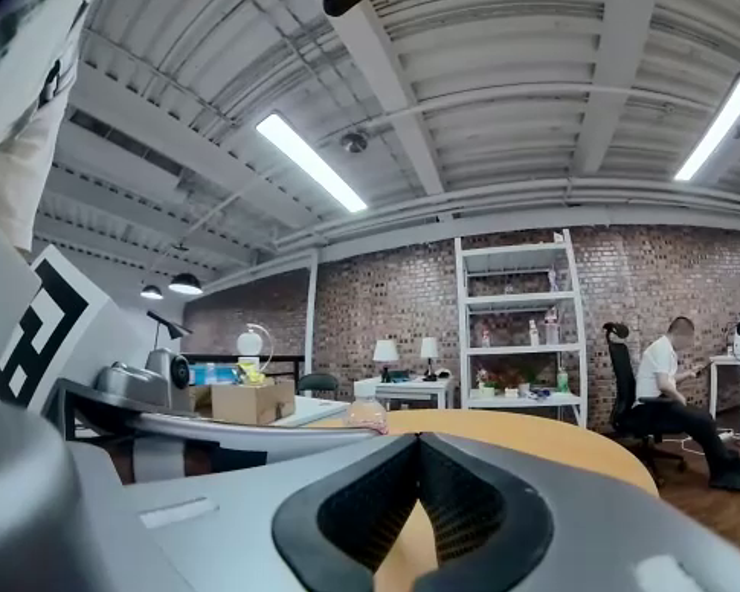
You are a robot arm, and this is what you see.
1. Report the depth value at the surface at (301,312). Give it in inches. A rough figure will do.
140 inches.
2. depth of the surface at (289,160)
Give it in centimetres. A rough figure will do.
188 centimetres.
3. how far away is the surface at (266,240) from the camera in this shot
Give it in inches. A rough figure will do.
158 inches.
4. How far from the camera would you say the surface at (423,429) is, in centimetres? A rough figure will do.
72 centimetres.
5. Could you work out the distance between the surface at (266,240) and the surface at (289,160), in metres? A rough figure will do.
2.42 metres.
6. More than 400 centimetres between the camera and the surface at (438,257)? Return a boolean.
False
